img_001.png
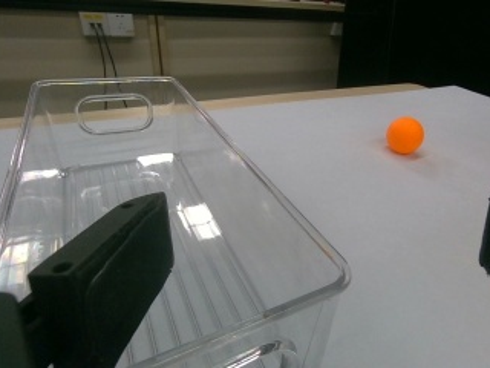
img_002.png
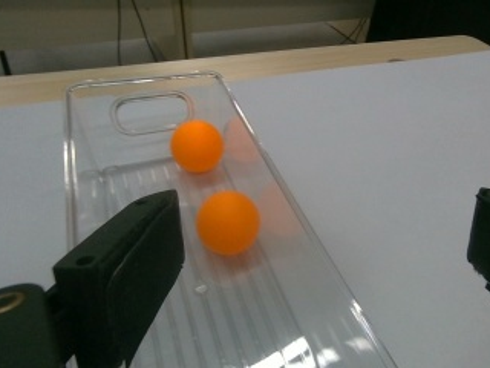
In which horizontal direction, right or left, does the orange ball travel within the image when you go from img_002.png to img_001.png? right
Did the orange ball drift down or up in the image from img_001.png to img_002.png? down
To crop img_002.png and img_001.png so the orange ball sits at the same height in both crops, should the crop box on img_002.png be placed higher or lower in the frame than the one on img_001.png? lower
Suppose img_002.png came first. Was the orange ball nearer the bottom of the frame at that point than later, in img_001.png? yes
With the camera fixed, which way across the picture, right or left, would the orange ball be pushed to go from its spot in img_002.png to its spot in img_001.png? right
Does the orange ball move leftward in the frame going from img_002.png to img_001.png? no
